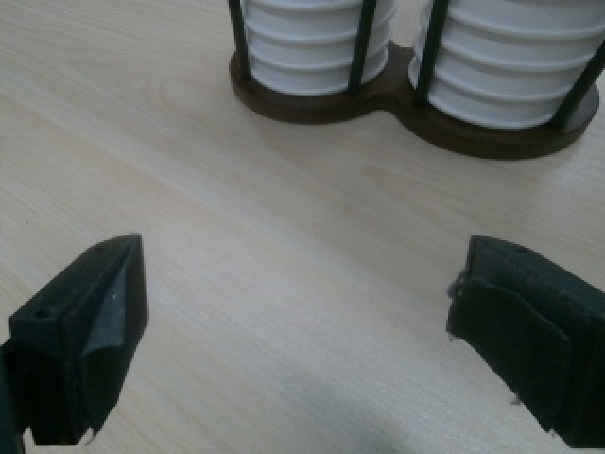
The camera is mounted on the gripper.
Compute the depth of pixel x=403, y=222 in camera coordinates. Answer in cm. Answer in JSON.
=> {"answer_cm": 19.4}
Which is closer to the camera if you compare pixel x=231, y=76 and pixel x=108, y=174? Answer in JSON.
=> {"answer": "pixel x=108, y=174"}
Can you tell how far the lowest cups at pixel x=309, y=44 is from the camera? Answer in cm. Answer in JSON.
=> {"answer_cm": 21.1}
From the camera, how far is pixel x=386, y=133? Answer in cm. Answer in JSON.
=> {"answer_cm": 23.2}
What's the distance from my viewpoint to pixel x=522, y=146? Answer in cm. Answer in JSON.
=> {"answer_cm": 21.1}
